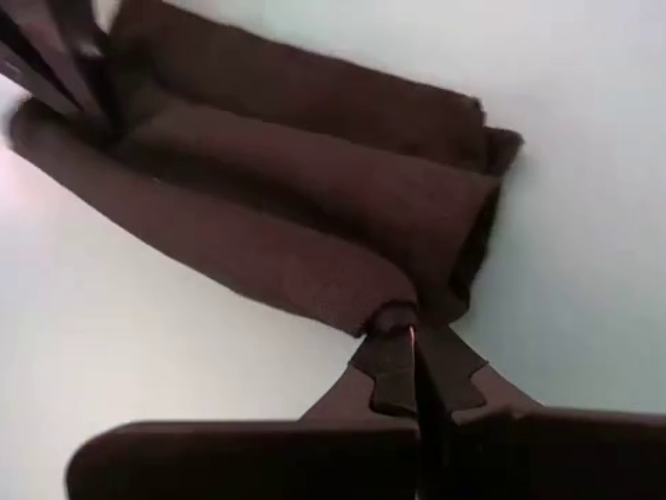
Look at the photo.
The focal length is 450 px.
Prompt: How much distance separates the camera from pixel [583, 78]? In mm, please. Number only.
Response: 143

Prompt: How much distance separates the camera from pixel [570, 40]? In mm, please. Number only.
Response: 147

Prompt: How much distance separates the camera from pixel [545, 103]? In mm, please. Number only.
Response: 148

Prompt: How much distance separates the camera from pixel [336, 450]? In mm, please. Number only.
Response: 34

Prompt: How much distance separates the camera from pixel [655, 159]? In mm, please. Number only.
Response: 128

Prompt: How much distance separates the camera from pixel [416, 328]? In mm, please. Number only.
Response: 91

